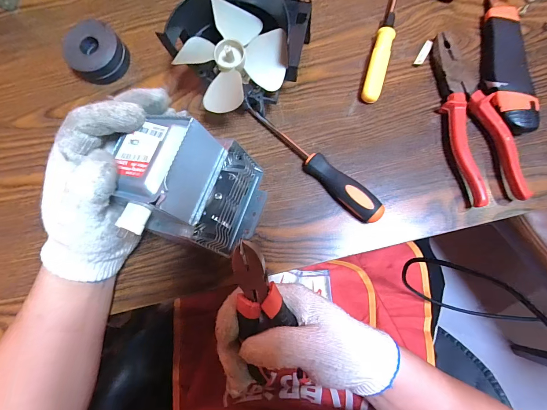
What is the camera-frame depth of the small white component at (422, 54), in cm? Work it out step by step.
Opposite edges: (431, 40), (416, 66)
Actual size across the line of sight ≈ 3.5 cm
Size in the image = √((431 - 416)² + (66 - 40)²) = 30 px
Focal length ≈ 300 px
Depth = focal length · actual size / size in the image = 300 · 3.5 / 30 = 35.0 cm
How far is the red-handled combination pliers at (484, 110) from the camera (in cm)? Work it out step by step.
Opposite edges: (436, 38), (490, 202)
Actual size across the line of sight ≈ 18.2 cm
Size in the image = √((490 - 436)² + (202 - 38)²) = 173 px
Depth = focal length · actual size / size in the image = 300 · 18.2 / 173 = 31.6 cm
